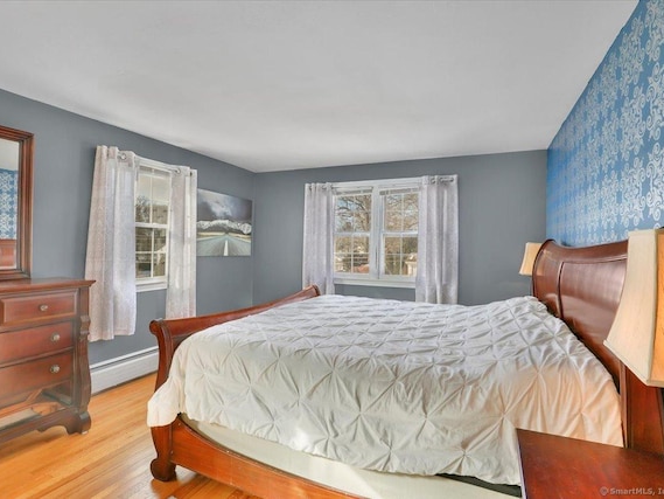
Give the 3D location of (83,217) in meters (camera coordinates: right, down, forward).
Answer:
(-2.17, -0.28, 3.06)

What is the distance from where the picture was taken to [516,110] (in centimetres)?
278

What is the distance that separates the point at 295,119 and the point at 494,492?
2817mm

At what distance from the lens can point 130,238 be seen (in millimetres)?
3293

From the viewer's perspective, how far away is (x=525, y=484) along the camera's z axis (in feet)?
3.05

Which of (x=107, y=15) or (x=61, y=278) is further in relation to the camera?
(x=61, y=278)

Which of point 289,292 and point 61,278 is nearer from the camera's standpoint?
point 61,278

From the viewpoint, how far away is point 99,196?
3072mm

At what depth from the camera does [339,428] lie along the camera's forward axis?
1.48 metres

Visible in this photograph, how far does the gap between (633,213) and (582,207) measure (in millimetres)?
881

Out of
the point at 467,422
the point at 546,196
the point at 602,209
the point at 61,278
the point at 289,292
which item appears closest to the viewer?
the point at 467,422

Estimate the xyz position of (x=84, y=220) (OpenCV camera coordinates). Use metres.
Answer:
(-2.17, -0.26, 3.07)

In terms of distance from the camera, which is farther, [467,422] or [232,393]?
[232,393]

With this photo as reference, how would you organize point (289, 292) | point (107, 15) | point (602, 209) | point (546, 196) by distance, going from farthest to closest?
point (289, 292) → point (546, 196) → point (602, 209) → point (107, 15)

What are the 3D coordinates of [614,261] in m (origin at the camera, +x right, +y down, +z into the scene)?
(1.14, 0.05, 1.42)

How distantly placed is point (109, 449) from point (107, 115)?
8.50 ft

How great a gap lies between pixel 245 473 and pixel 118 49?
2.36m

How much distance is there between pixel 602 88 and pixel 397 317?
185 cm

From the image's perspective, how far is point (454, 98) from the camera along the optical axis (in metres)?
2.57

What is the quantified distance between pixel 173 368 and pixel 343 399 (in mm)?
965

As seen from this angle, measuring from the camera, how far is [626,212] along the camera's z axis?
1684 millimetres

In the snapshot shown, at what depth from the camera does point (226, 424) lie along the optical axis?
1.71 m

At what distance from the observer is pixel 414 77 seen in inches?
89.0
